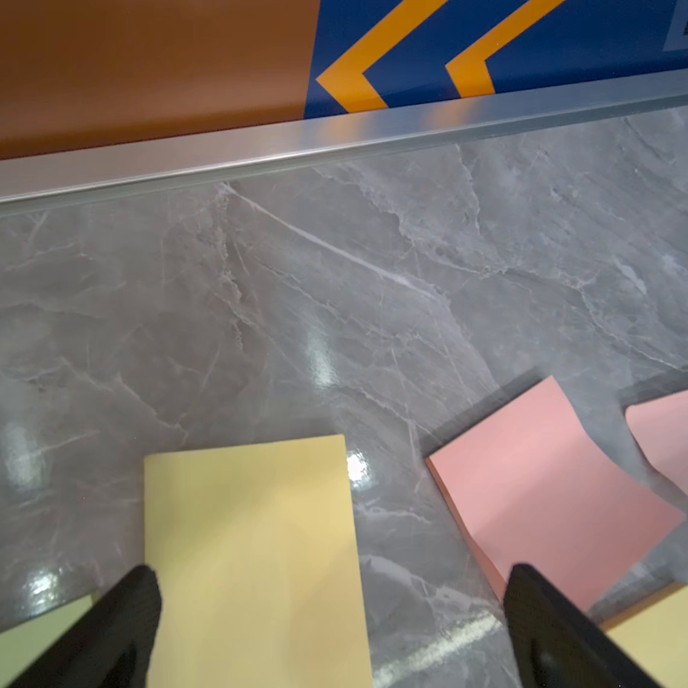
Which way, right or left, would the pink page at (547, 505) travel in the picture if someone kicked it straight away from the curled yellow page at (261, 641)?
Right.
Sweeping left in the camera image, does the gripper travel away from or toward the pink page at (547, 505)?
Away from.
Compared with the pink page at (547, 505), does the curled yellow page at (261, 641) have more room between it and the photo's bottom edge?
No.
